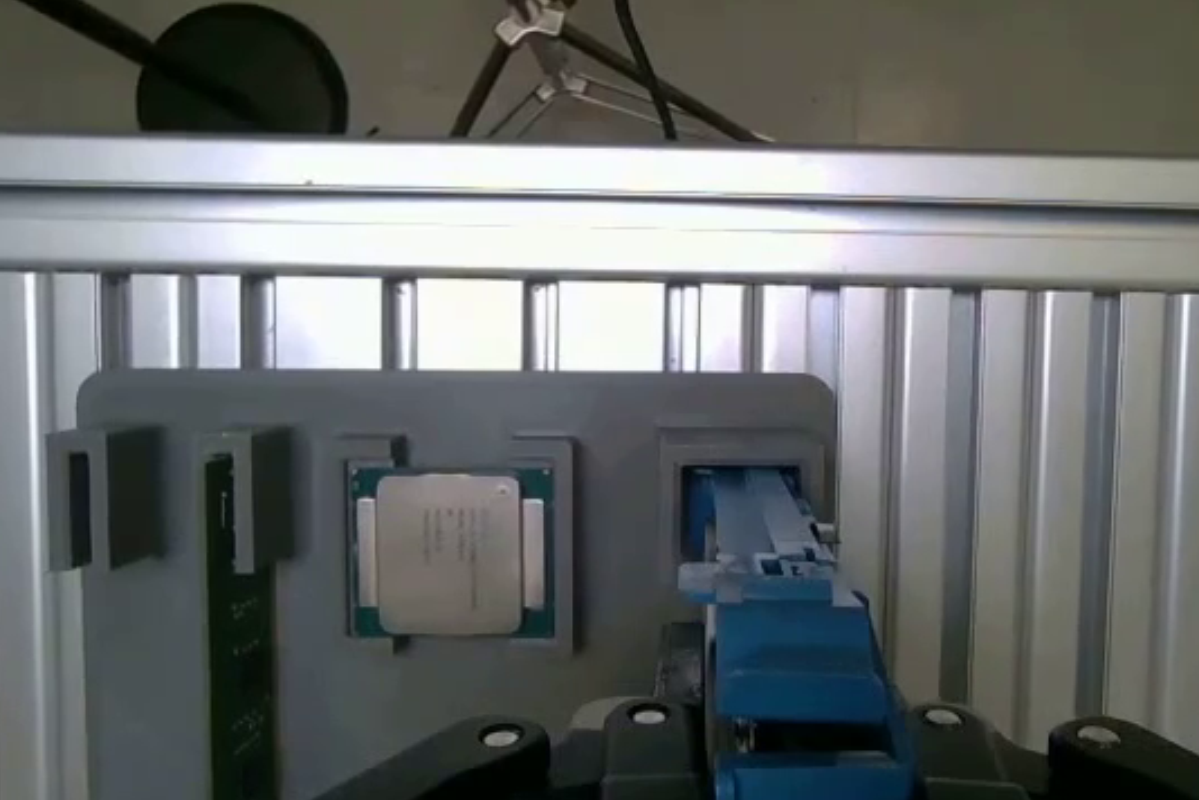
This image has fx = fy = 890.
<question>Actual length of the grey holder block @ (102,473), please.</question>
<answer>34 mm</answer>
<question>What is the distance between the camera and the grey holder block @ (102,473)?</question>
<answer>221 mm</answer>
